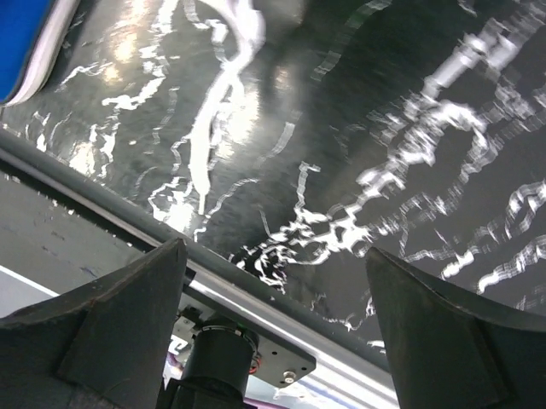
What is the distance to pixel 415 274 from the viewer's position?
0.104 m

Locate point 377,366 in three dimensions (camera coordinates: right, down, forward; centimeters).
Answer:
(11.4, 18.0, 37.5)

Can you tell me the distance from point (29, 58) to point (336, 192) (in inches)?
8.55

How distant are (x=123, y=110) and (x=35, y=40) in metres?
0.061

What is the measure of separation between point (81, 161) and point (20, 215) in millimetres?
96

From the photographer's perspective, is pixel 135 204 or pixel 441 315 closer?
pixel 441 315

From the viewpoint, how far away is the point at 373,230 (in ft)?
0.882

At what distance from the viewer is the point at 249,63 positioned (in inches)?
8.28

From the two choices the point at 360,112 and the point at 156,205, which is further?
the point at 156,205

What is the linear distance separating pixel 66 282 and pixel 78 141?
168mm

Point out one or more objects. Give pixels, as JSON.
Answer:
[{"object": "loose lace", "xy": [208, 128]}]

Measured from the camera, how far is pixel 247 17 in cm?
19.6

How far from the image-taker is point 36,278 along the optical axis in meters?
0.346

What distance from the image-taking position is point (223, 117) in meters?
0.232

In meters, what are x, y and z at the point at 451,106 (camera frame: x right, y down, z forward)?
(0.111, -0.064, 0.210)

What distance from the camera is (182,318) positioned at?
34.4 centimetres

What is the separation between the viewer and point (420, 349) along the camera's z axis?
92mm

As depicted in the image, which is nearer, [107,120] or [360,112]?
[360,112]
